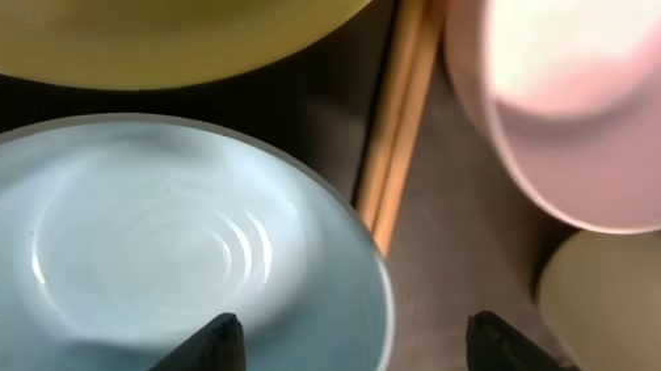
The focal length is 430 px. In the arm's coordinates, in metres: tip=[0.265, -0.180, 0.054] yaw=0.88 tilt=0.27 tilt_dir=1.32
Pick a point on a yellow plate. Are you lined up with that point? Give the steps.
Yellow plate: pixel (81, 17)
Going straight down, the gripper lands at: (310, 233)
Error right in the image: about -0.058 m
Error up in the image: about 0.067 m
Image right, in the arm's axes = (cos(yaw), sin(yaw)) = (cos(0.88), sin(0.88)) = (0.637, 0.771)
Image up, in the arm's axes = (-sin(yaw), cos(yaw)) = (-0.771, 0.637)
Move = error right * image right + error up * image up = -0.058 * (0.637, 0.771) + 0.067 * (-0.771, 0.637) = (-0.089, -0.002) m
Goal = tip + move = (0.265, -0.180) + (-0.089, -0.002) = (0.176, -0.182) m
Distance to move = sqrt((-0.089)^2 + (-0.002)^2) = 0.089 m
Lined up (within 0.02 m)? 0.089 >= 0.02, so no
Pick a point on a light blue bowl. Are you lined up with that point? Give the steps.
Light blue bowl: pixel (126, 224)
Going straight down, the gripper lands at: (310, 233)
Error right in the image: about -0.058 m
Error up in the image: about 0.005 m
Image right, in the arm's axes = (cos(yaw), sin(yaw)) = (cos(0.88), sin(0.88)) = (0.637, 0.771)
Image up, in the arm's axes = (-sin(yaw), cos(yaw)) = (-0.771, 0.637)
Move = error right * image right + error up * image up = -0.058 * (0.637, 0.771) + 0.005 * (-0.771, 0.637) = (-0.041, -0.042) m
Goal = tip + move = (0.265, -0.180) + (-0.041, -0.042) = (0.224, -0.222) m
Distance to move = sqrt((-0.041)^2 + (-0.042)^2) = 0.059 m
Lined up (within 0.02 m)? 0.059 >= 0.02, so no
